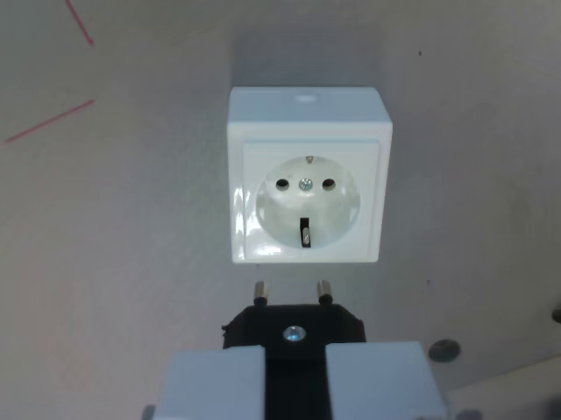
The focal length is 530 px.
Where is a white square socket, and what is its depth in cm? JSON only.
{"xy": [308, 148], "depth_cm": 18.5}
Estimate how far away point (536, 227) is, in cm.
26.6
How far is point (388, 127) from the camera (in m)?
0.18
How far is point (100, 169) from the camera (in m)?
0.25
